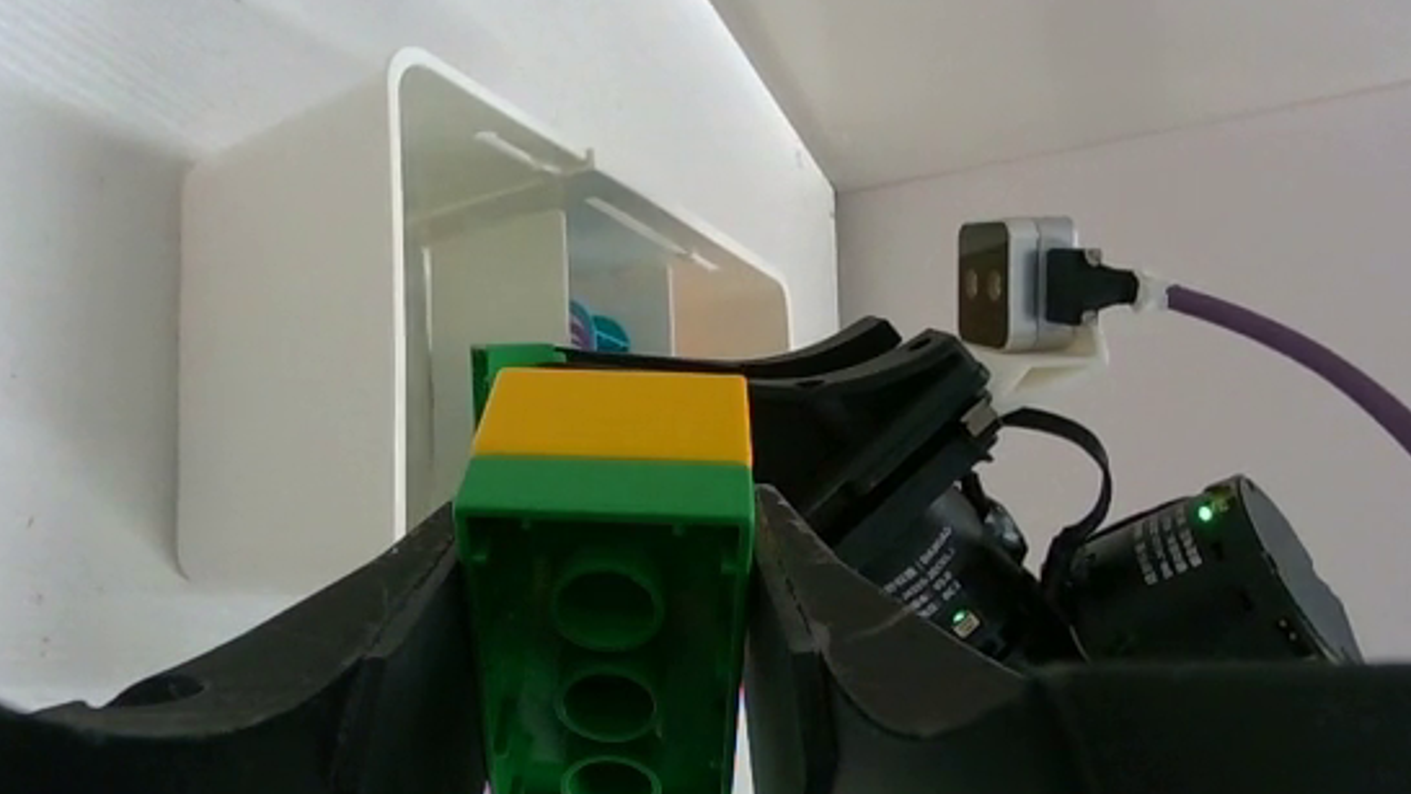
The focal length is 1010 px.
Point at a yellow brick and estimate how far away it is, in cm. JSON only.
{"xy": [577, 415], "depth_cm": 12.6}
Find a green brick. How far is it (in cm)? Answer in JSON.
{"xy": [606, 565], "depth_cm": 11.0}
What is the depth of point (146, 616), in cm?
26.8
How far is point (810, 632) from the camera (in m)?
0.089
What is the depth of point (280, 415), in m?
0.261
